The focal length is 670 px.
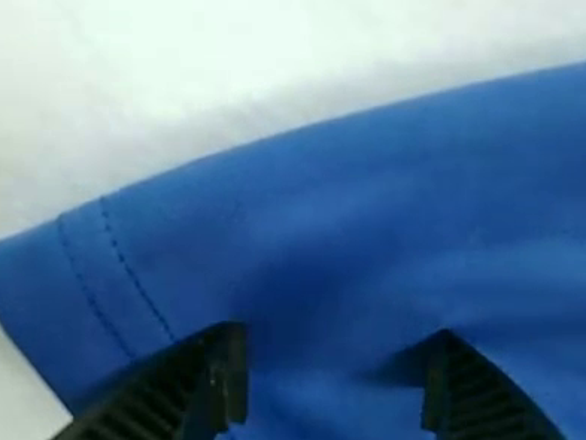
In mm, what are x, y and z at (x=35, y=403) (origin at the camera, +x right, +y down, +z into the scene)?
(-54, 38, 139)

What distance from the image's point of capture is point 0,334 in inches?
5.30

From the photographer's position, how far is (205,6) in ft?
0.380

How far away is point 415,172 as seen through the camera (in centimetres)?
11.3

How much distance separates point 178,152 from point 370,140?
3.6 cm

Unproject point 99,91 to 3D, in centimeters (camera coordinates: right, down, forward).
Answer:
(-3.4, -2.3, 12.0)

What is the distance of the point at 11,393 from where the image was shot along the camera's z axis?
5.47 inches

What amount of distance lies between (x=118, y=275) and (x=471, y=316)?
6.4 centimetres

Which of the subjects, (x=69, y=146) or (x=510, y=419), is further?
(x=69, y=146)

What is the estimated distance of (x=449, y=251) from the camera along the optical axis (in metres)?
0.119

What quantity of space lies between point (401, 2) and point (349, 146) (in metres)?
0.026

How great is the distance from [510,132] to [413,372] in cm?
4.8

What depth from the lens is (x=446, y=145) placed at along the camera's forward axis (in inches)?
4.42

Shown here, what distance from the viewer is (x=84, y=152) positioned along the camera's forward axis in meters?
0.124

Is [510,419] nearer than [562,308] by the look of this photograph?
Yes

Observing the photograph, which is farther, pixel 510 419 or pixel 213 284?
pixel 213 284

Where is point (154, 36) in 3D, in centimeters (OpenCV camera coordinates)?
(-2.4, -3.2, 11.7)

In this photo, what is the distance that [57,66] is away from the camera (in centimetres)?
11.8

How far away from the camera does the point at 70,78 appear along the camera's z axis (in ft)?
0.390

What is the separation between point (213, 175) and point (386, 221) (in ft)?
0.100
